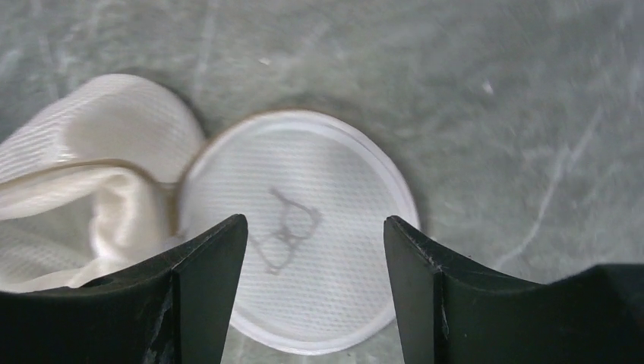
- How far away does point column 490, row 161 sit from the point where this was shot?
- about 17.6 centimetres
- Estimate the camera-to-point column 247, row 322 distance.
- about 23.4 centimetres
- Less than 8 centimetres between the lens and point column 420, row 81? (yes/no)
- no
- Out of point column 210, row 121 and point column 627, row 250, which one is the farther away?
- point column 210, row 121
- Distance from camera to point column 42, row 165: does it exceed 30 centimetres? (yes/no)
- no
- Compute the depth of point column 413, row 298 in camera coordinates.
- about 9.9 centimetres
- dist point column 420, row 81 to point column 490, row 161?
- about 5.8 centimetres
